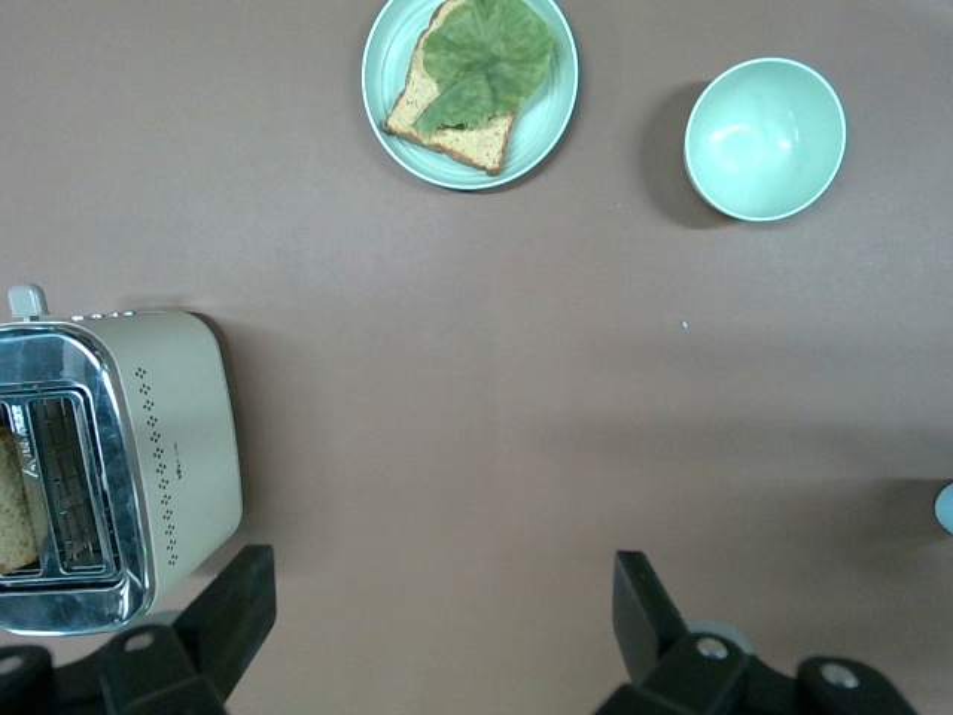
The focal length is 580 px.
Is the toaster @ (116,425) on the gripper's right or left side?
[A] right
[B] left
B
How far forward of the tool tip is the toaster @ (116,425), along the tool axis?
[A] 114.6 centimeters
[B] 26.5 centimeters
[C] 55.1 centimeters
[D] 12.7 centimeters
B
